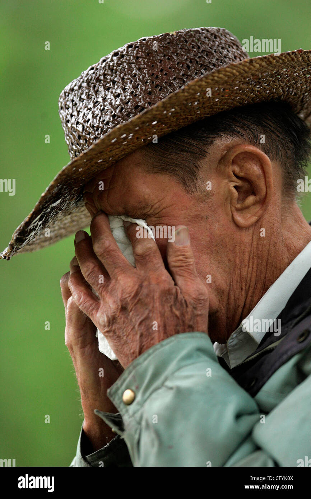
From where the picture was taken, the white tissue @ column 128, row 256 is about 0.566 m away.
